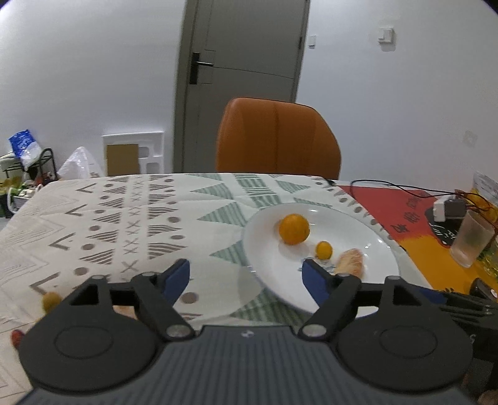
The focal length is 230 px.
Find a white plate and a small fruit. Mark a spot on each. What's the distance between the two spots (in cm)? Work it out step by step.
White plate: at (275, 262), depth ≈ 27.9 cm
Small fruit: at (294, 226), depth ≈ 29.4 cm
Difference across the image ≈ 5.0 cm
Depth difference = 29.4 − 27.9 = 1.5 cm
Total distance = √(difference across the image² + depth difference²) = √(5.0² + 1.5²) = 5.2 cm
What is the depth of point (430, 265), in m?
0.313
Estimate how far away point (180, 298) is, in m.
0.223
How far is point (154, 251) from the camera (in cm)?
26.1
